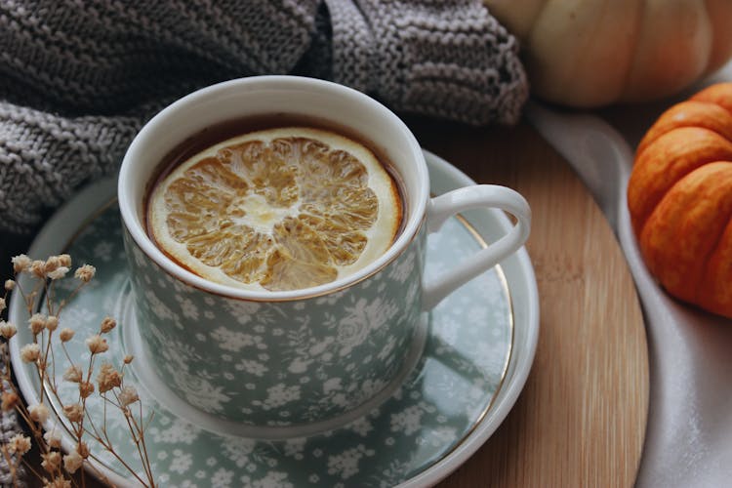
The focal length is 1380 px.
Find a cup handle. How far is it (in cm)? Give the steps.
Location: (483, 255)
Edges: (424, 308), (507, 188)
Size in the image = sqrt((507 - 424)**2 + (308 - 188)**2) = 146 px
True size ~ 4.0 cm
Distance from the camera = focal length * true size / size in the image = 1380 * 4.0 / 146 = 37.8 cm
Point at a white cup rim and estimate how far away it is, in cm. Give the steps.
Location: (269, 84)
Edges: (117, 192), (427, 183)
Size in the image = sqrt((427 - 117)**2 + (192 - 183)**2) = 310 px
True size ~ 8.2 cm
Distance from the camera = focal length * true size / size in the image = 1380 * 8.2 / 310 = 36.5 cm
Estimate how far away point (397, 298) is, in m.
0.365
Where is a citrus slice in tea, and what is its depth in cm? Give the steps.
Location: (277, 209)
Edges: (148, 219), (400, 201)
Size in the image = sqrt((400 - 148)**2 + (219 - 201)**2) = 253 px
True size ~ 6.9 cm
Distance from the camera = focal length * true size / size in the image = 1380 * 6.9 / 253 = 37.6 cm
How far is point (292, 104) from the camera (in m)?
0.395
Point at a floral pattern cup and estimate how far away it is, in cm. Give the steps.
Location: (308, 322)
Edges: (150, 360), (505, 187)
Size in the image = sqrt((505 - 150)**2 + (360 - 187)**2) = 395 px
True size ~ 10.5 cm
Distance from the camera = focal length * true size / size in the image = 1380 * 10.5 / 395 = 36.7 cm
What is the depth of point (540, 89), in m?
0.468
